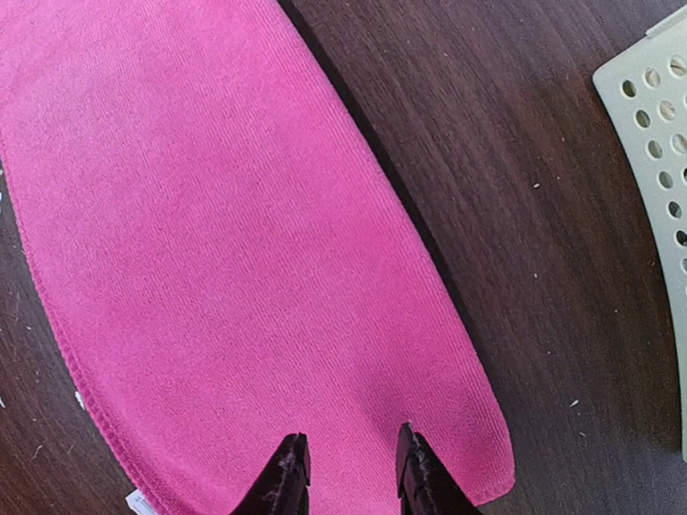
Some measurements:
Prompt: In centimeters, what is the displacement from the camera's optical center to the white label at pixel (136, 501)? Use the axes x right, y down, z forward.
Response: -9.5, 11.1, 11.8

